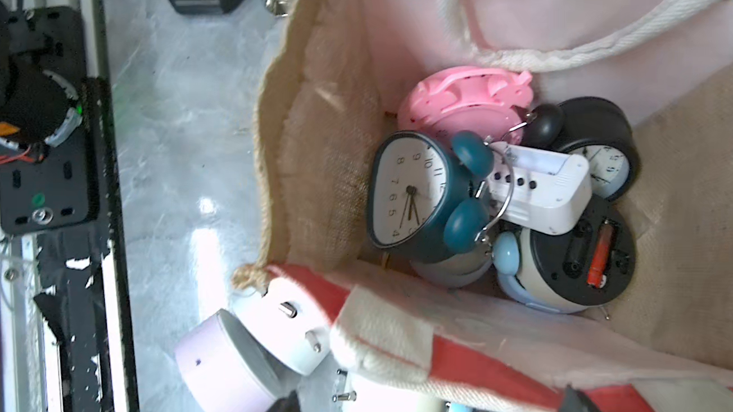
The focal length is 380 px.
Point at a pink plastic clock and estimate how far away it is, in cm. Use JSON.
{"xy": [465, 97], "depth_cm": 28.6}
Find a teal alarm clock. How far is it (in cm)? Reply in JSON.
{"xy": [428, 216], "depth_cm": 25.5}
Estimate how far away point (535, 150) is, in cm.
29.3
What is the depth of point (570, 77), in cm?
29.6
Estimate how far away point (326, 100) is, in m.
0.21
